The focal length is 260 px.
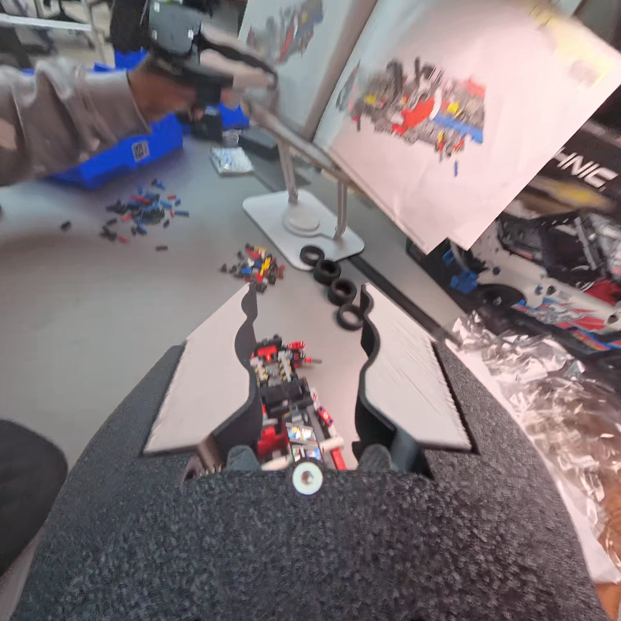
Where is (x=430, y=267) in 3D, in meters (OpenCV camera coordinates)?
(0.225, -0.081, 0.491)

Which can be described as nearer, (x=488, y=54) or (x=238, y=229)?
(x=488, y=54)

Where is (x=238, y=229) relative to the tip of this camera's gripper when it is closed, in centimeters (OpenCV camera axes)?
(-13.2, -13.4, 32.6)

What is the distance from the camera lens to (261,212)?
20.40 inches

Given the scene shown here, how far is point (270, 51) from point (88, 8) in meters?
2.471

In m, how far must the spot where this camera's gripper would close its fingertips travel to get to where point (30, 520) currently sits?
0.281

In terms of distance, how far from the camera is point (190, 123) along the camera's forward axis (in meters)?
0.640

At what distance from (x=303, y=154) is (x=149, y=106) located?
21.6 cm

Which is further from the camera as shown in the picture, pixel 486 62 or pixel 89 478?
pixel 486 62

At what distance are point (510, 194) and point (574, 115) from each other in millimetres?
77

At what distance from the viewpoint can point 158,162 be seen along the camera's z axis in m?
0.564

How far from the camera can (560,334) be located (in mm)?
337

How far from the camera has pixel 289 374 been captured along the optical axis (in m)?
0.284

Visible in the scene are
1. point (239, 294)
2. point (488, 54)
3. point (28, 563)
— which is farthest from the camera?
point (488, 54)

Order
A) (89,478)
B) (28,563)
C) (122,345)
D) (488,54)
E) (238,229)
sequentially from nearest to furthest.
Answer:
(89,478) → (28,563) → (488,54) → (122,345) → (238,229)

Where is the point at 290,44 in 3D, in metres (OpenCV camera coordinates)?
(-0.026, -0.347, 0.339)

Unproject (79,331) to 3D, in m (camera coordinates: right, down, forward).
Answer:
(-0.274, 0.024, 0.309)

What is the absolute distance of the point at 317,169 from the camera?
0.687m

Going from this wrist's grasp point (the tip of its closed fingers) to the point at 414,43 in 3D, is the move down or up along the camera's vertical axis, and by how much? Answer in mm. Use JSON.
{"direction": "up", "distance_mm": 250}

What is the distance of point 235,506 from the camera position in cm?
4.8

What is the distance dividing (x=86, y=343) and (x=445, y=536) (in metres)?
0.383

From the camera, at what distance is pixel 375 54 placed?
0.278 meters

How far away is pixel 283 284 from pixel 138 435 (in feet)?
1.184

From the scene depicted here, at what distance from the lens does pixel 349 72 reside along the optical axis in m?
0.304

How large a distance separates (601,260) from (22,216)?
775mm

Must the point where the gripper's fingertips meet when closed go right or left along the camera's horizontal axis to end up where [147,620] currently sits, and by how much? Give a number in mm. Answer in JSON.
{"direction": "left", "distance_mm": 23}
